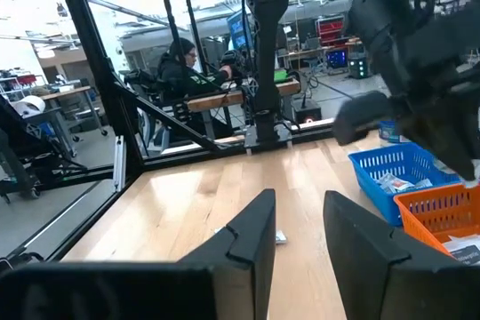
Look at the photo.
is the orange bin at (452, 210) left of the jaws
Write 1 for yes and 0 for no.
0
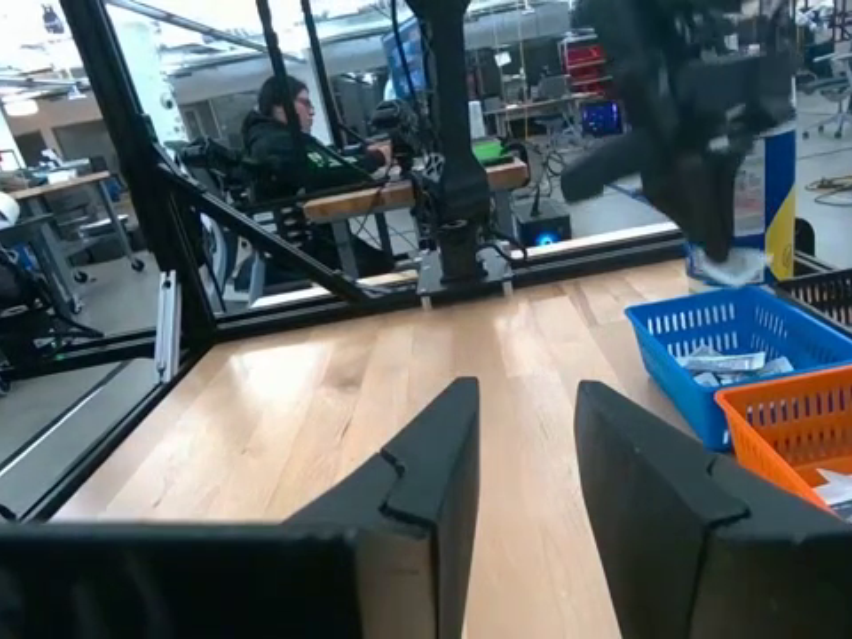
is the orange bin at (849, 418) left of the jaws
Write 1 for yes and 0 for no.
0
